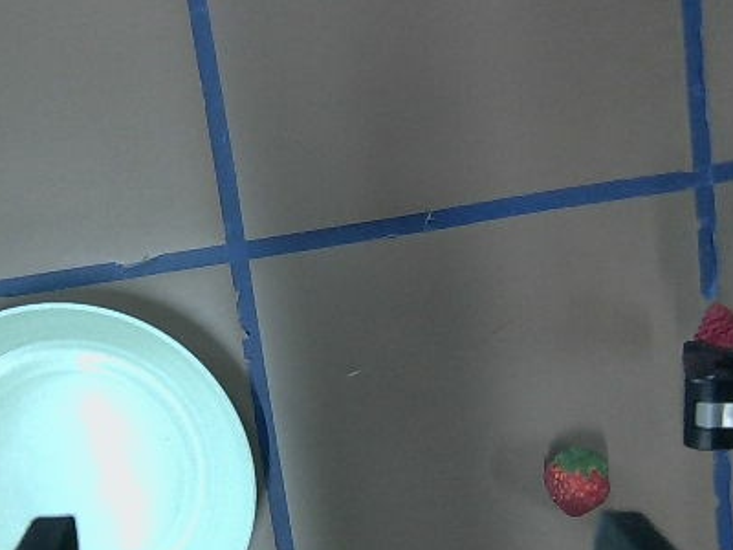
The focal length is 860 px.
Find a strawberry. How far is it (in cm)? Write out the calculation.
Location: (574, 472)
Edges: (549, 494), (606, 466)
Span in pixels = sqrt((606 - 549)^2 + (494 - 466)^2) = 64 px
Physical span: about 3.2 cm
Depth = focal length * physical span / span in pixels = 860 * 3.2 / 64 = 43.0 cm
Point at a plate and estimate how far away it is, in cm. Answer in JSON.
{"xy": [52, 407], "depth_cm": 45.5}
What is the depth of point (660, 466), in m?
0.461
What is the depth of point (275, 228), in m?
0.440
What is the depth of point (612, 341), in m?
0.448
